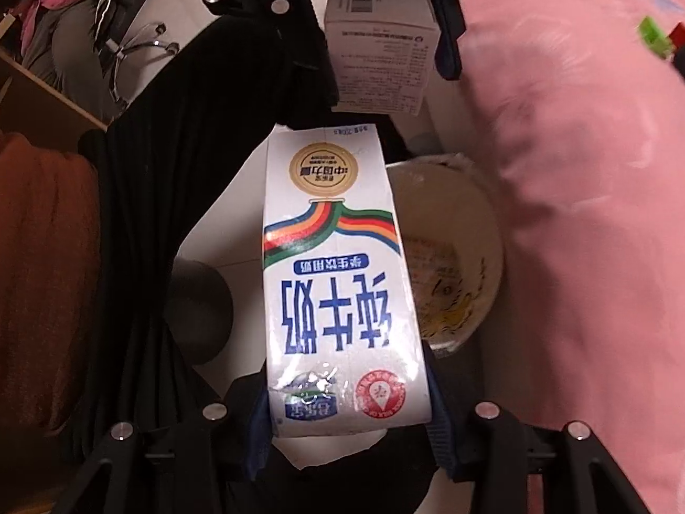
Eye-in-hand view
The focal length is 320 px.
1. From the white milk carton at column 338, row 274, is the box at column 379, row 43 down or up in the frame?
up
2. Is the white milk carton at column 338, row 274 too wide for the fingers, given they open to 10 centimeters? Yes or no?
no
